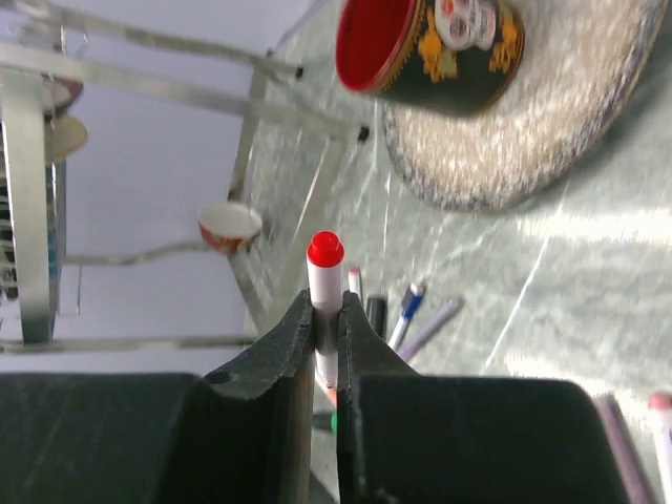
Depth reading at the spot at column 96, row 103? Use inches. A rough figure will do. Roughly 28 in
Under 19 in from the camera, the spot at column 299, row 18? No
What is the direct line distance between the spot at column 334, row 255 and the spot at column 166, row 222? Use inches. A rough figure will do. Roughly 31 in
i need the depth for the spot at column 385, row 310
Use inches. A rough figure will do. Roughly 19 in
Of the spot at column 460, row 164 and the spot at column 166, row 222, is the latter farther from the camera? Yes
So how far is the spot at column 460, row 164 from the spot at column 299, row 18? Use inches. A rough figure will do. Roughly 21 in
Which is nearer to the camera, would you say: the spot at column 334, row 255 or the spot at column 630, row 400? The spot at column 334, row 255
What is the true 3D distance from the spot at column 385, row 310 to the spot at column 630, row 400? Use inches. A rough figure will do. Roughly 10 in
